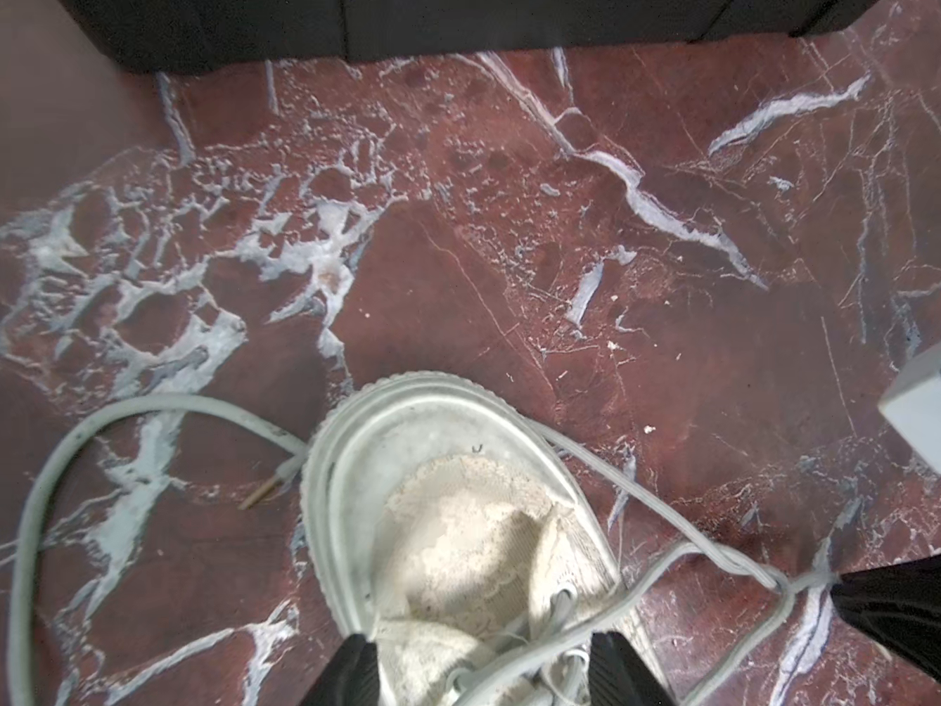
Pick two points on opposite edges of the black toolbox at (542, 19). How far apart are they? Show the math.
Real size ≈ 37.8 cm
Opposite edges: (72, 19), (856, 19)
Size in the image = 856 - 72 = 784 px
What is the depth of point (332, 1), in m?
0.183
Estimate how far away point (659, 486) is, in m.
0.218
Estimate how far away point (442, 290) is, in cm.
21.0
